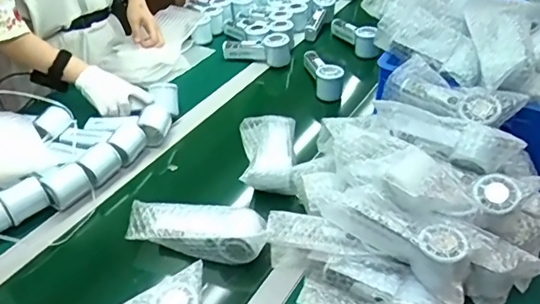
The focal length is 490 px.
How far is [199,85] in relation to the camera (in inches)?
43.61

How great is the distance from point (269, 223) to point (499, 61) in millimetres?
420

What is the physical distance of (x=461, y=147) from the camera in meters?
0.675

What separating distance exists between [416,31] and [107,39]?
0.664 meters

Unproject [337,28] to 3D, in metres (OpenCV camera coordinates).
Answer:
(0.170, -0.309, 1.227)

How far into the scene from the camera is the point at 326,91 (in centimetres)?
101.9

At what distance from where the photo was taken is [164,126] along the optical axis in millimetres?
893

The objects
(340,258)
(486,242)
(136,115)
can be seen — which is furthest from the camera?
(136,115)

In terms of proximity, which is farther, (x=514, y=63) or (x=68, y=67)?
(x=68, y=67)

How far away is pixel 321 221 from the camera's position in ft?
2.247

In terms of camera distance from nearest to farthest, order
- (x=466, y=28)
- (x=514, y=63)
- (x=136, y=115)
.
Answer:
(x=514, y=63)
(x=466, y=28)
(x=136, y=115)

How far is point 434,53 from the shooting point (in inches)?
30.92

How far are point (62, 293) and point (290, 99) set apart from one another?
28.35 inches

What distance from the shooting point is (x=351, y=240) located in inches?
26.11

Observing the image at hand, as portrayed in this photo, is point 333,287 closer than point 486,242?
No

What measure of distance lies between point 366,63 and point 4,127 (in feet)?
2.607

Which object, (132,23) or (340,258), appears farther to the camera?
(132,23)

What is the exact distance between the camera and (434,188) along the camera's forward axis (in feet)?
1.947

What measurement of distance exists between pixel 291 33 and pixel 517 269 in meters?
0.778

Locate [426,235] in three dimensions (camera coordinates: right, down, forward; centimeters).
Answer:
(18.9, 10.1, 59.1)

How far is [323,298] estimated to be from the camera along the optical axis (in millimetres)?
651

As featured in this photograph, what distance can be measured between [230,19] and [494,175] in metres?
0.801

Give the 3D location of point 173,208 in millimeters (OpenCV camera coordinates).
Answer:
(-141, 82, 711)
